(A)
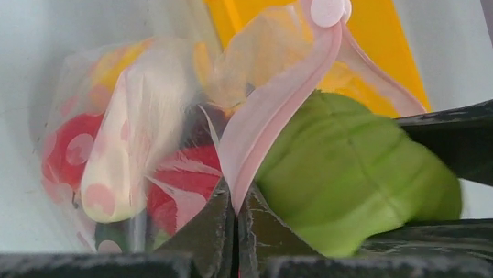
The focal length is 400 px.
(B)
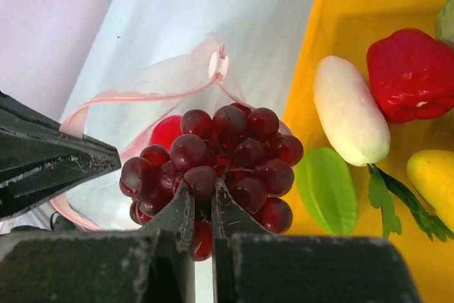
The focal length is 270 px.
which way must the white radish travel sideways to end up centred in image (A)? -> Right
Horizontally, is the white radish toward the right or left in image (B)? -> Right
